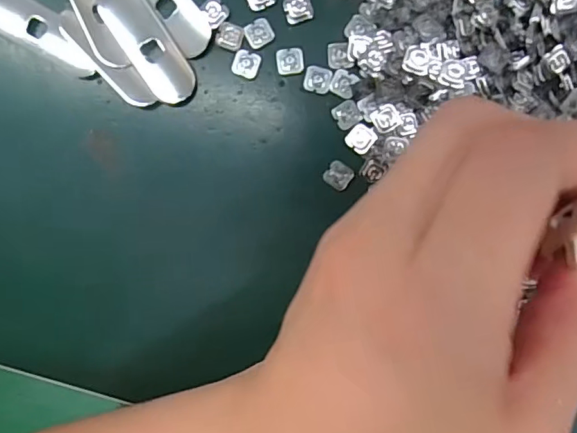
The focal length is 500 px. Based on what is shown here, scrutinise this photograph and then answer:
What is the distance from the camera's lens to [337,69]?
20.0 centimetres

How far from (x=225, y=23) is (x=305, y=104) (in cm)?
4.5

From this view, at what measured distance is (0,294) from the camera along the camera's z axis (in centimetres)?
21.4

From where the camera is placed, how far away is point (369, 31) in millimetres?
197

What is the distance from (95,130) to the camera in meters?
0.20

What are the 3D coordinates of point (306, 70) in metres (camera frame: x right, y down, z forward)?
(0.007, -0.059, 0.200)

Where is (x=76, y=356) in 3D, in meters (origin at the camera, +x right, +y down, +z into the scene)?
(-0.090, 0.059, 0.210)

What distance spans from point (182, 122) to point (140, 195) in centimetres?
3.6

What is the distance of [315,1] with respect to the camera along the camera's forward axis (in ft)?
0.65

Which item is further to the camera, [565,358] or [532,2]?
[532,2]

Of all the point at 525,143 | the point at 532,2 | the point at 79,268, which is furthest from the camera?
the point at 79,268

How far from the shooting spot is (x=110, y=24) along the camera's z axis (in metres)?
0.19

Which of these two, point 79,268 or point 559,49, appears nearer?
point 559,49

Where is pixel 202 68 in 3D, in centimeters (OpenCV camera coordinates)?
(-3.5, -6.0, 20.1)

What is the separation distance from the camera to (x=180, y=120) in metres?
0.20

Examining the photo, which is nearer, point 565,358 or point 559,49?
point 565,358

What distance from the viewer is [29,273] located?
213 millimetres

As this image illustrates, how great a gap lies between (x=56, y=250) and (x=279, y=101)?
114 mm

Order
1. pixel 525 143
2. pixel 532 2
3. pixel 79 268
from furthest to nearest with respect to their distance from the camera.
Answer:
pixel 79 268 → pixel 532 2 → pixel 525 143

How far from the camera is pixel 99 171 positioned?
209 mm

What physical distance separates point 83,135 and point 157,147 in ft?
0.10

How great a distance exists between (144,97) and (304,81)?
6.5 cm

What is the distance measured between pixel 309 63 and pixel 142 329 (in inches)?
5.12
